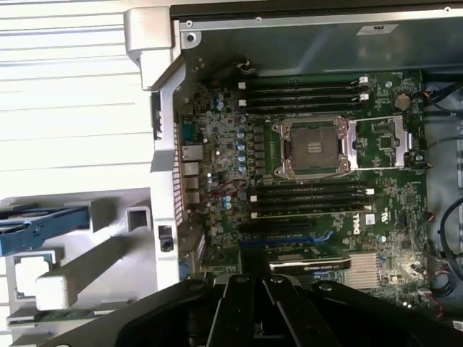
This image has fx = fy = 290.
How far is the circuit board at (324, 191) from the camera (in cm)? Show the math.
True span ≈ 30.1 cm
Opposite edges: (187, 197), (425, 187)
Apparent span = √((425 − 187)² + (197 − 187)²) = 238 px
Distance = focal length × true span / apparent span = 290 × 30.1 / 238 = 36.7 cm
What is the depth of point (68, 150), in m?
0.375
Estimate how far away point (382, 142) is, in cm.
35.8
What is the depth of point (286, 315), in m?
0.089
